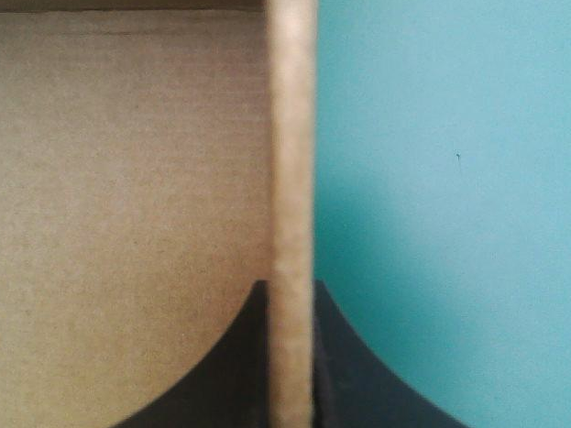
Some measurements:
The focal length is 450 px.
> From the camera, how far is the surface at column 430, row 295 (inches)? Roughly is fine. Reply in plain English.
The surface at column 430, row 295 appears at a camera distance of 11 inches.
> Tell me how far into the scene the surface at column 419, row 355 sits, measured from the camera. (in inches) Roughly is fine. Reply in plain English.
From the viewpoint of this photo, the surface at column 419, row 355 is 10 inches away.
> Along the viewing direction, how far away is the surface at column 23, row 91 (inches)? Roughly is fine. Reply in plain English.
The distance between the lens and the surface at column 23, row 91 is 6 inches.
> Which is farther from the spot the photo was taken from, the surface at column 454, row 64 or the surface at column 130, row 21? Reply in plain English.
Of the surface at column 454, row 64 and the surface at column 130, row 21, the more remote from the camera is the surface at column 454, row 64.
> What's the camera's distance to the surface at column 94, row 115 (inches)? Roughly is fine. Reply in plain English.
The surface at column 94, row 115 appears at a camera distance of 6 inches.
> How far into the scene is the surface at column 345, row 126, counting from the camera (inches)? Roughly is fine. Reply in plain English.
Seen from the camera, the surface at column 345, row 126 lies at a depth of 12 inches.
